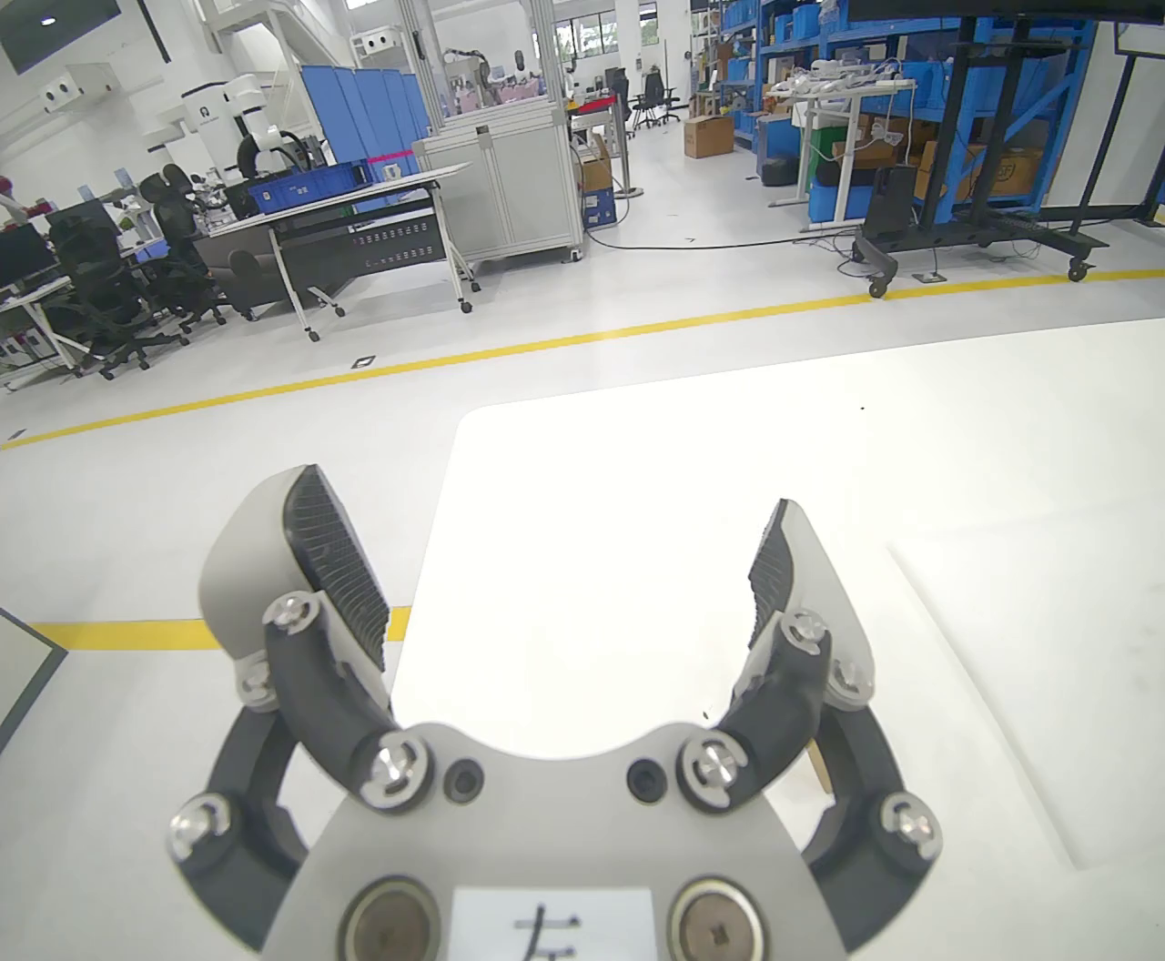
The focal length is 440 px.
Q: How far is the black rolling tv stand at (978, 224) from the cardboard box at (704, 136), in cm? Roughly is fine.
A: about 412 cm
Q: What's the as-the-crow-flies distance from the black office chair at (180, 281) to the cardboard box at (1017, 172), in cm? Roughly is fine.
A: about 551 cm
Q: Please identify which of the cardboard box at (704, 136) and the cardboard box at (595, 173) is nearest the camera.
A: the cardboard box at (595, 173)
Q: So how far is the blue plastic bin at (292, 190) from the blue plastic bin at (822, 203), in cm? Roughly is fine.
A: about 319 cm
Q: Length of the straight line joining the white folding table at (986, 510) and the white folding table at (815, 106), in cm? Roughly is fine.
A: about 365 cm
